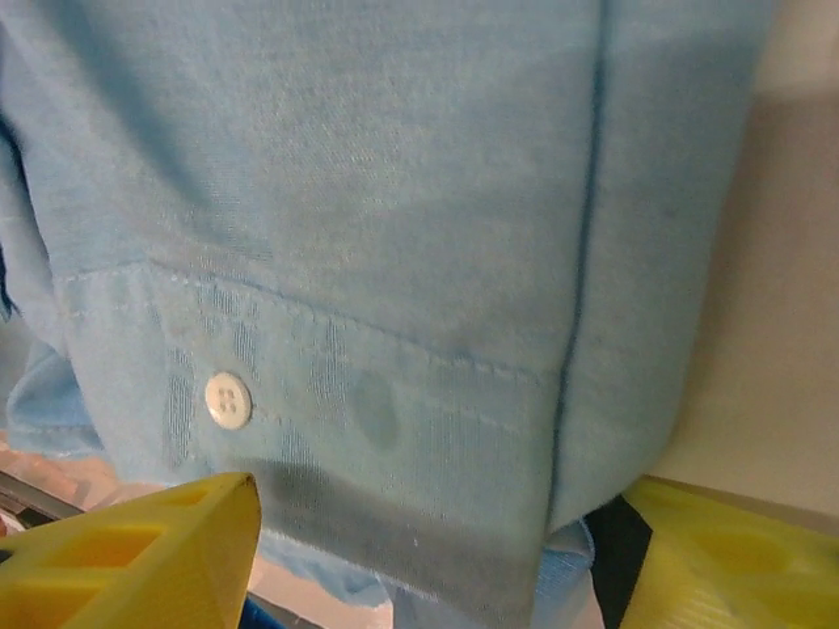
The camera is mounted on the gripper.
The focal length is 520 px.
gripper lateral delta to the white button:
1.5 in left
range to the blue cloth at pixel x=426, y=216 from gripper tips:
2.2 in
gripper advance to level with the white button:
0.4 in
